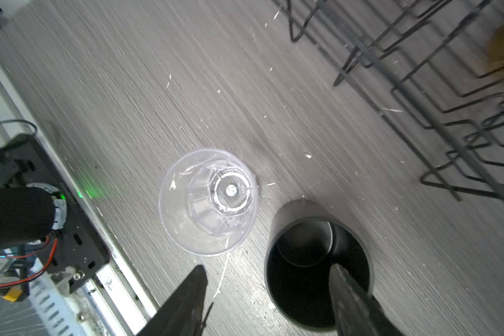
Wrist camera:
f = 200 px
**Question:** Which direction in the picture, left or right, would the black mug at <311, 241> travel if it were pushed directly toward the gripper?
**Answer:** left

**Question:** If the left side of the image is trimmed away right up to the gripper, is the black mug at <311, 241> removed?
**Answer:** no

**Question:** For the part of the dish rack at <402, 38> to be kept by the crop, which half of the frame should be trimmed off, right or left?
**Answer:** left

